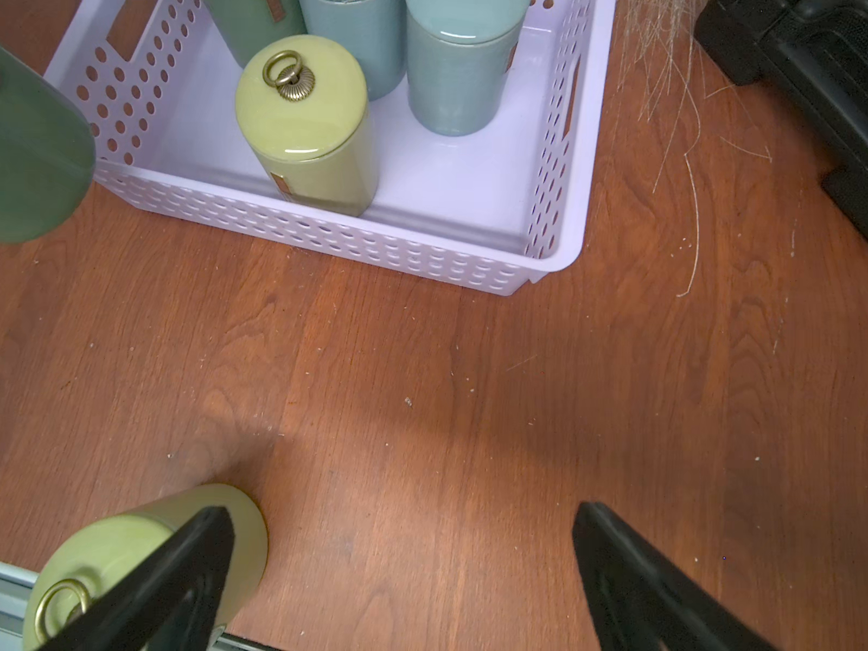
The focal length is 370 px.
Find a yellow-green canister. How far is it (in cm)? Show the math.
Location: (300, 100)
Opposite edges: (246, 137), (369, 119)
Size in pixels = √((369 - 246)² + (137 - 119)²) = 124 px
Real size ≈ 7.1 cm
Distance = focal length × real size / size in pixels = 370 × 7.1 / 124 = 21.2 cm
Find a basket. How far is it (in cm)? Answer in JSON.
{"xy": [474, 218], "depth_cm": 28.6}
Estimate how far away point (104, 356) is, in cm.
27.2
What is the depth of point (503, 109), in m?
0.305
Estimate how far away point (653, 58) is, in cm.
31.5
